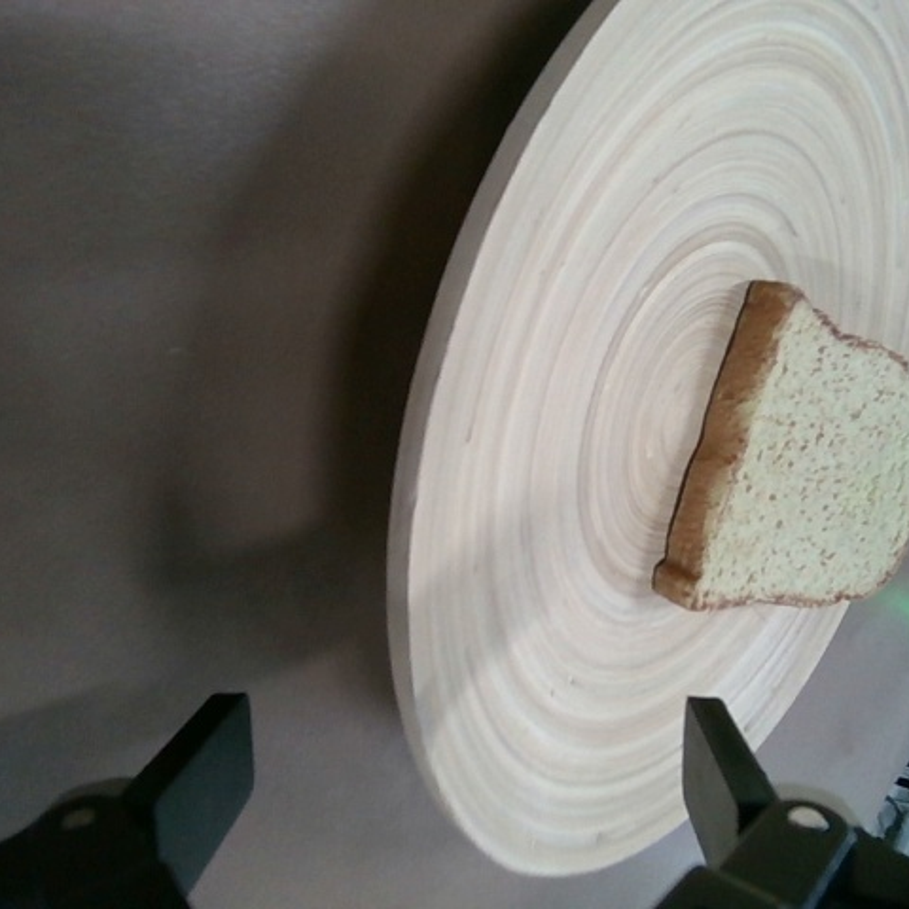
the bread at pixel (x=813, y=464) L/R of the jaws	right
the light wooden plate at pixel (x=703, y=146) lateral offset from jaws	63 mm right
end effector approach distance the light wooden plate	51 mm
the light wooden plate above/below tool axis (wrist cam)	146 mm up
